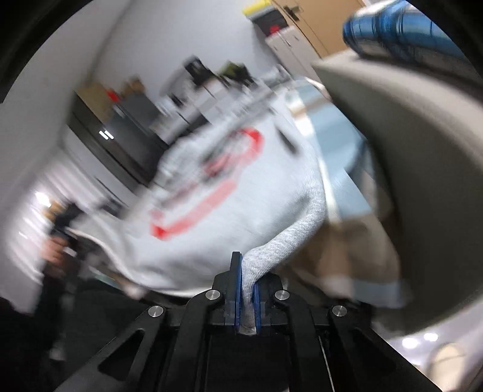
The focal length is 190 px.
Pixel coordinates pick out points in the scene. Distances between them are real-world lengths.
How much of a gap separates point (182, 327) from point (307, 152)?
0.158 meters

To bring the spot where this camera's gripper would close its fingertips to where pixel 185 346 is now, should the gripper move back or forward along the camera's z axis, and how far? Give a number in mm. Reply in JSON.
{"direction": "back", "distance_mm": 81}

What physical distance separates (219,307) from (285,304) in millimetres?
30

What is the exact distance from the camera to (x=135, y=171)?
2443 millimetres

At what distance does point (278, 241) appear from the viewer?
0.351 feet

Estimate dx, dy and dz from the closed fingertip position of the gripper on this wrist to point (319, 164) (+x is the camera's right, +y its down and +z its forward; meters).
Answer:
(0.060, -0.074, 0.018)

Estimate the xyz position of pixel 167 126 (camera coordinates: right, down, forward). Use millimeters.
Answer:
(-835, -869, 1696)

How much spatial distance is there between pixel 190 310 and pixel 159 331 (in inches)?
0.67

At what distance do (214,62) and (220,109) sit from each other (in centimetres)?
66.1

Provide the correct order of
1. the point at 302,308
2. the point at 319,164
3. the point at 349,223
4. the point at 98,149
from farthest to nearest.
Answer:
1. the point at 98,149
2. the point at 319,164
3. the point at 349,223
4. the point at 302,308

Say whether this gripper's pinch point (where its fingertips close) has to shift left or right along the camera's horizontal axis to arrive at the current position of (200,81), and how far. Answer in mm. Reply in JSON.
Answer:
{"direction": "left", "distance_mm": 429}

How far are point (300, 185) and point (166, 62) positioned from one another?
7.808 ft

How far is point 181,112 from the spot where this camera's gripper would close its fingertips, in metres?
1.863

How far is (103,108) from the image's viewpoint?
169.2cm

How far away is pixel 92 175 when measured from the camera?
256.1cm

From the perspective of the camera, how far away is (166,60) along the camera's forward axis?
148.8cm

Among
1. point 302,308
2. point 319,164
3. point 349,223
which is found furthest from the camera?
point 319,164

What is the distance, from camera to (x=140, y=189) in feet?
8.989

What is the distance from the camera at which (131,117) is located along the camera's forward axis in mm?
1630

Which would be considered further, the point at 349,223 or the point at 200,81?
the point at 200,81

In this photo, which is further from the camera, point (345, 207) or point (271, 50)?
point (271, 50)

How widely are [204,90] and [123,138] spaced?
129.5 cm

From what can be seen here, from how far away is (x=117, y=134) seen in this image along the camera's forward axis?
182.4 cm

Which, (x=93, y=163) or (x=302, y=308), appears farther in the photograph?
(x=93, y=163)

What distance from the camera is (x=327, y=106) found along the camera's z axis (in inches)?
8.47

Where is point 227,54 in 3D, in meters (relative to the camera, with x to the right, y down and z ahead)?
(-0.209, -1.602, 1.432)

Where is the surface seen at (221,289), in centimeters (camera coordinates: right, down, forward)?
(-1.3, 4.0, 8.6)
